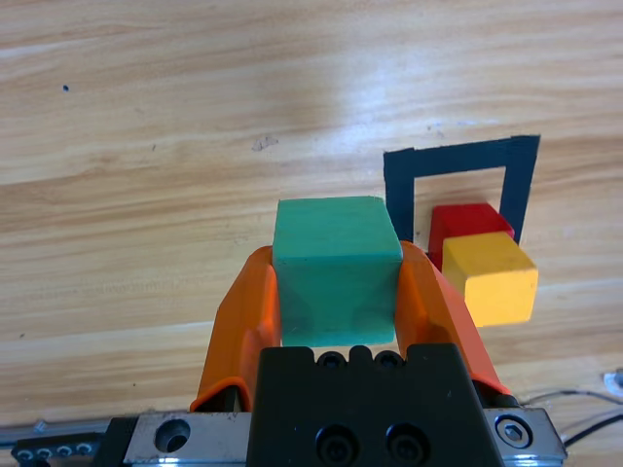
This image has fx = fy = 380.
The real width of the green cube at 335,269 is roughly 39 mm.
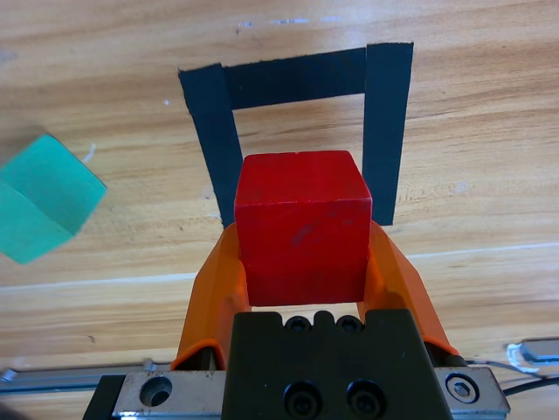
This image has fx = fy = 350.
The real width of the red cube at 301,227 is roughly 40 mm.
